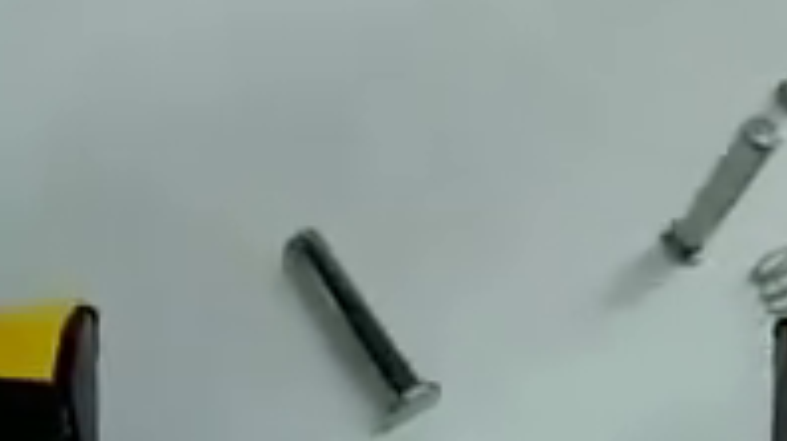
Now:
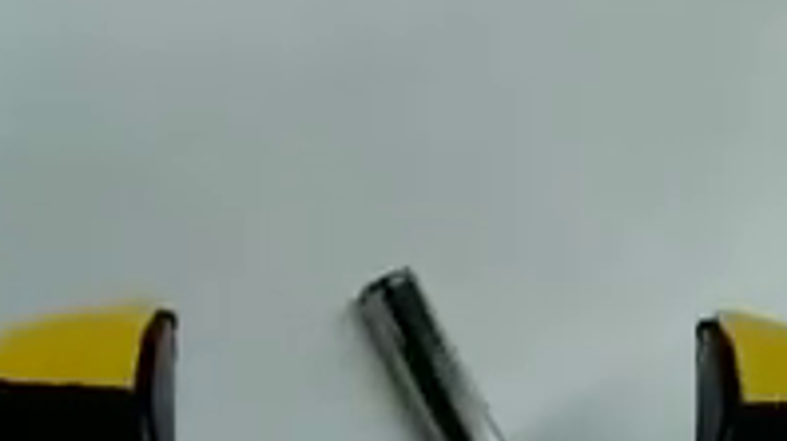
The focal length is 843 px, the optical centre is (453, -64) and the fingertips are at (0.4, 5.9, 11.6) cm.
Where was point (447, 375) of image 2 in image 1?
[352, 298]
